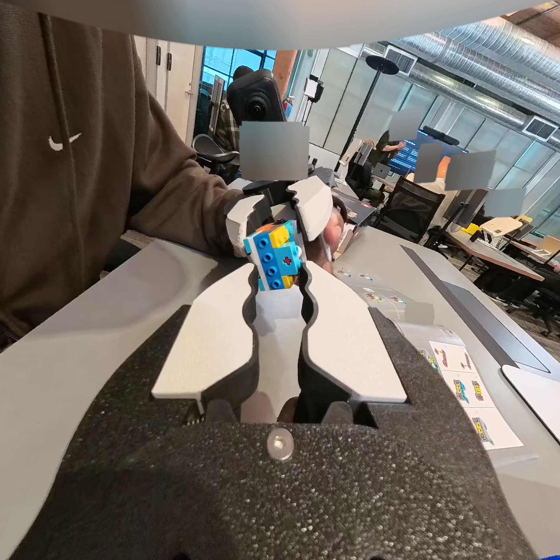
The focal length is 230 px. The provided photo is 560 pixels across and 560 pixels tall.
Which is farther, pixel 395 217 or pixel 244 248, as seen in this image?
pixel 395 217

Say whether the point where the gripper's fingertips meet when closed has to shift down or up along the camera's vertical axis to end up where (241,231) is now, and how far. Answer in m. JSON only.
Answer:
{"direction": "up", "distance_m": 0.022}

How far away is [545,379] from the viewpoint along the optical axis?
38.0 centimetres

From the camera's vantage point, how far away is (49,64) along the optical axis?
156mm

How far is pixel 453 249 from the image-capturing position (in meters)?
4.70

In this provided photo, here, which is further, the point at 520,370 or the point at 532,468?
the point at 520,370

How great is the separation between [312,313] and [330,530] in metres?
0.06

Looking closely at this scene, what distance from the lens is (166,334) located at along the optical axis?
0.08 m

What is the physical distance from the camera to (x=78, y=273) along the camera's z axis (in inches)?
9.39

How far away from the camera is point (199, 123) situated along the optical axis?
3.87 meters

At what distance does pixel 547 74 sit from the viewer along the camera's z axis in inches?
134.00

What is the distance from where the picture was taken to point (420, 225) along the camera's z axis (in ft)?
6.81

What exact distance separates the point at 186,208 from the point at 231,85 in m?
0.18

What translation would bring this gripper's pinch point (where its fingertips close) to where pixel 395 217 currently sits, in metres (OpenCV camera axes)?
(1.111, -0.595, 2.123)

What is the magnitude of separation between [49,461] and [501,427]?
40.7 centimetres

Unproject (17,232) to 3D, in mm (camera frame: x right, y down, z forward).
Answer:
(-193, -35, 173)

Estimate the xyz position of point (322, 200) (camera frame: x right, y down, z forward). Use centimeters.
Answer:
(2.7, -5.1, 15.1)

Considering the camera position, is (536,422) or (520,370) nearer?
(536,422)

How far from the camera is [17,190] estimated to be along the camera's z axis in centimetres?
16.6

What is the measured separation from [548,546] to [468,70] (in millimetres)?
5973

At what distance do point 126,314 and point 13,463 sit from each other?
0.388ft

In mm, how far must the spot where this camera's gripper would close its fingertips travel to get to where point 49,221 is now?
198

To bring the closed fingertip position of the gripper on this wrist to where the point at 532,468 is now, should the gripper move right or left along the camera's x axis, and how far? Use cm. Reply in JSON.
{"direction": "right", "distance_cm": 25.7}

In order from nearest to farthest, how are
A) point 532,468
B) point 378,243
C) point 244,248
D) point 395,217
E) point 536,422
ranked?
point 244,248
point 532,468
point 536,422
point 378,243
point 395,217

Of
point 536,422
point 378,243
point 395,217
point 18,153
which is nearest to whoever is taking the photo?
point 18,153

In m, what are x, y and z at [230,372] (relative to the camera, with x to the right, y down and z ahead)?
(-0.014, 0.027, 0.068)

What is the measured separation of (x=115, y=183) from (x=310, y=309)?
278mm
